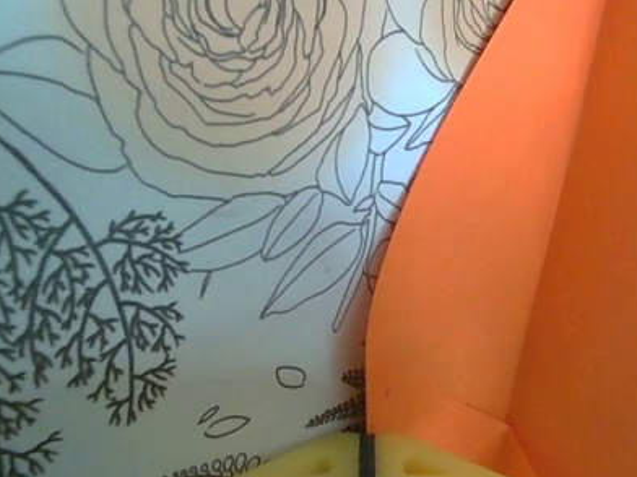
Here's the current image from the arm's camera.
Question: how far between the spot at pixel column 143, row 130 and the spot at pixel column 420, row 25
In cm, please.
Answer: ~4.1cm

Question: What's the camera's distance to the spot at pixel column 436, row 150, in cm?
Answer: ~9.1cm

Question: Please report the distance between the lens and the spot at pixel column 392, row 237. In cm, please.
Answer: ~9.0cm

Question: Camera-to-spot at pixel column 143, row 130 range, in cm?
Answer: ~6.4cm

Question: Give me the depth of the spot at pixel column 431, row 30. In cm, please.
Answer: ~8.6cm

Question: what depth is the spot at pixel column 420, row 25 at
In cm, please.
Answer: ~8.4cm

